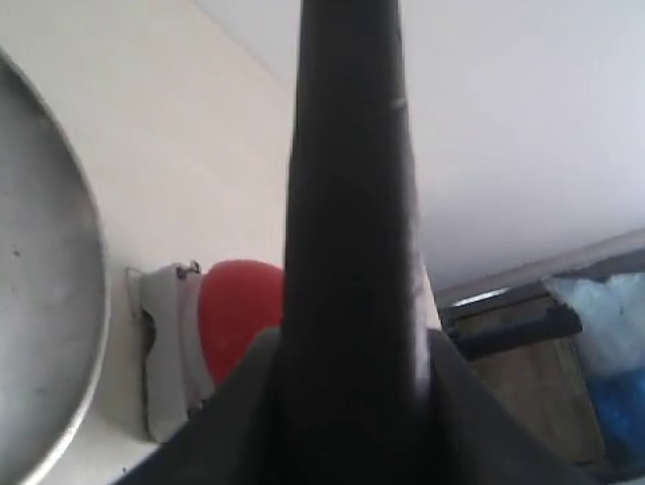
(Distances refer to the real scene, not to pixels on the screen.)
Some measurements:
Going straight from the spot at [190, 476] to the spot at [386, 273] covers 1.3 in.
A straight line from the spot at [146, 444] to the spot at [174, 465] would be 10.1 in long.
From the look of it, the spot at [386, 273] is 3.4 in from the camera.
Measured from the camera, the spot at [525, 67] is 28.4 in away.
